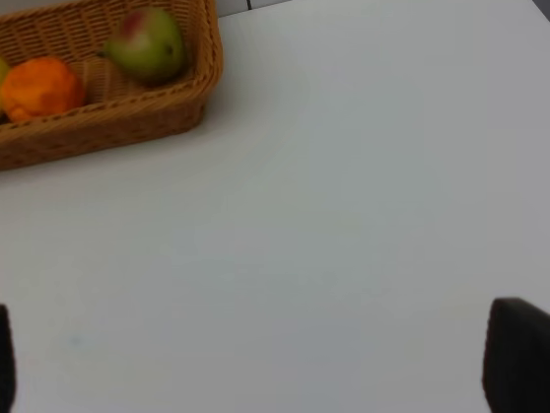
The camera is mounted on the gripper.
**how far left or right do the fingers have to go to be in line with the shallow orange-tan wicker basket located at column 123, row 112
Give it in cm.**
Left 9.4 centimetres

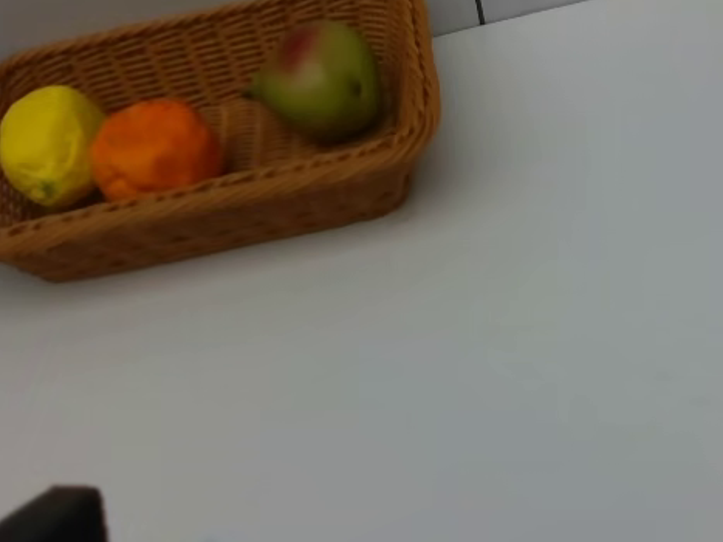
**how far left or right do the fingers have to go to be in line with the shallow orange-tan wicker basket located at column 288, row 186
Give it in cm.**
Left 9.2 centimetres

